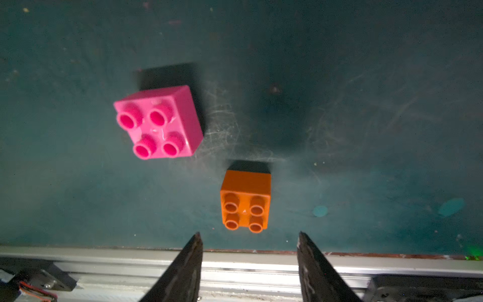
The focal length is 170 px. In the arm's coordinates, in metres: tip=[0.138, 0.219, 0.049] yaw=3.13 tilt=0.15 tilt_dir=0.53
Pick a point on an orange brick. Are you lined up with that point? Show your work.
Orange brick: pixel (245, 192)
Where the gripper would land: (249, 214)
Offset right in the picture: about -0.003 m
Offset up in the picture: about 0.016 m
Picture right, in the arm's axes = (cos(yaw), sin(yaw)) = (cos(3.13), sin(3.13)) = (-1.000, 0.012)
Picture up, in the arm's axes = (-sin(yaw), cos(yaw)) = (-0.012, -1.000)
Move = offset right * picture right + offset up * picture up = -0.003 * (-1.000, 0.012) + 0.016 * (-0.012, -1.000) = (0.003, -0.016) m
Target = tip + move = (0.138, 0.219) + (0.003, -0.016) = (0.141, 0.203) m
Length of the move = sqrt(0.003^2 + (-0.016)^2) = 0.016 m
Lined up (within 0.02 m)? 0.016 < 0.02, so yes
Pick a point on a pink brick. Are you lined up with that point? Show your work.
Pink brick: pixel (156, 113)
Where the gripper would land: (249, 214)
Offset right in the picture: about -0.047 m
Offset up in the picture: about 0.062 m
Picture right, in the arm's axes = (cos(yaw), sin(yaw)) = (cos(3.13), sin(3.13)) = (-1.000, 0.012)
Picture up, in the arm's axes = (-sin(yaw), cos(yaw)) = (-0.012, -1.000)
Move = offset right * picture right + offset up * picture up = -0.047 * (-1.000, 0.012) + 0.062 * (-0.012, -1.000) = (0.046, -0.063) m
Target = tip + move = (0.138, 0.219) + (0.046, -0.063) = (0.184, 0.156) m
Length of the move = sqrt(0.046^2 + (-0.063)^2) = 0.078 m
Lined up (within 0.02 m)? 0.078 >= 0.02, so no
